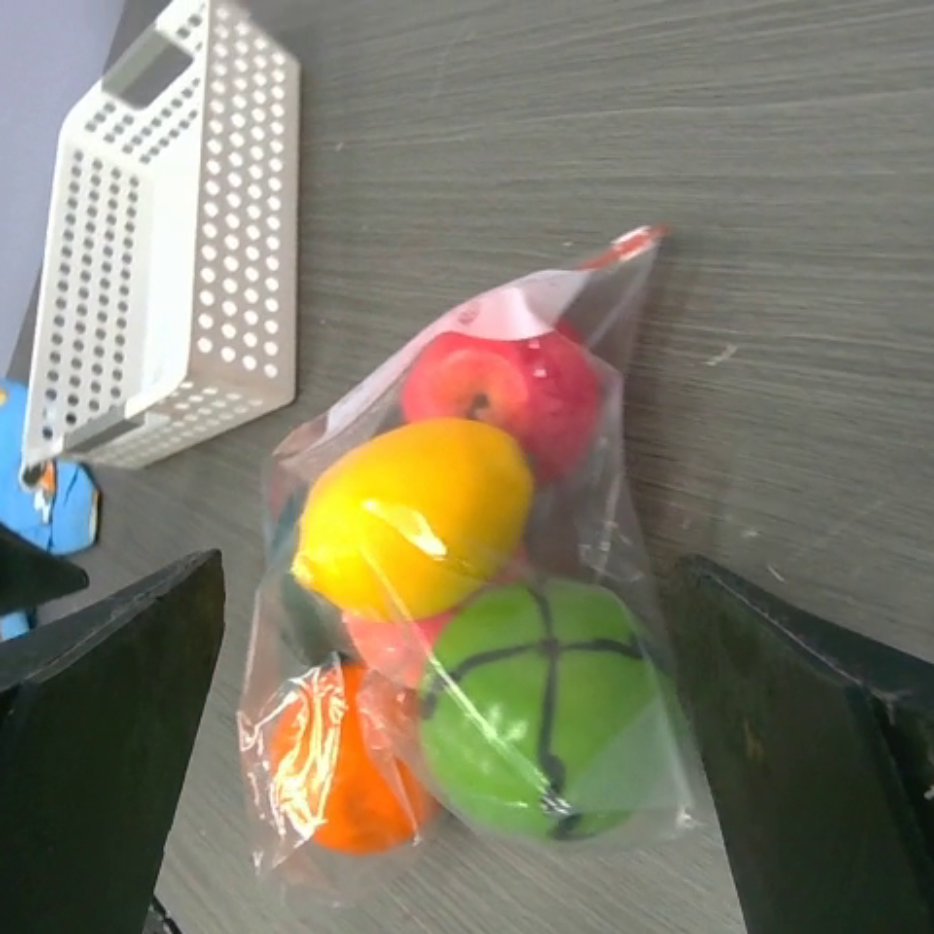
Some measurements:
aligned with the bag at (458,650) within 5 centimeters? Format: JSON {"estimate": false}
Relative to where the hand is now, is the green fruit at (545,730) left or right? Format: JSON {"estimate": "right"}
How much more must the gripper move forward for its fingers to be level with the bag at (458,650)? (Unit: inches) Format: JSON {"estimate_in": 1.0}
